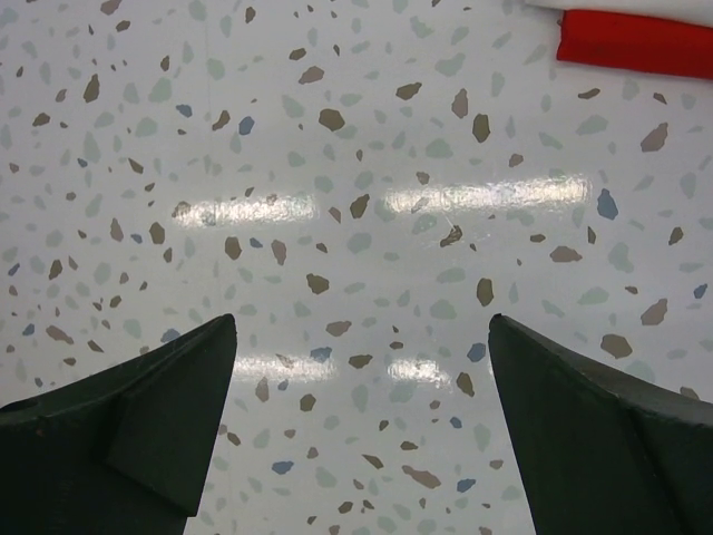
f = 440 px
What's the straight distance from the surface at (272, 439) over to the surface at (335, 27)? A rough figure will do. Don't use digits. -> thirty-three centimetres
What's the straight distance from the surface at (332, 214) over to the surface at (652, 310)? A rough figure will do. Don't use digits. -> twenty-four centimetres
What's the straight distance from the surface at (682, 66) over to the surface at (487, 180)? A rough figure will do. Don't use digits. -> fourteen centimetres
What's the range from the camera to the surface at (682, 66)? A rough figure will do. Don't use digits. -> twenty-eight centimetres
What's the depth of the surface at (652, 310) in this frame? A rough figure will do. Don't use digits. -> thirty centimetres
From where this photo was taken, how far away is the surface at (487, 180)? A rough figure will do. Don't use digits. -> thirty-two centimetres
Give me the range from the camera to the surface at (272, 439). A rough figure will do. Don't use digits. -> thirty-six centimetres
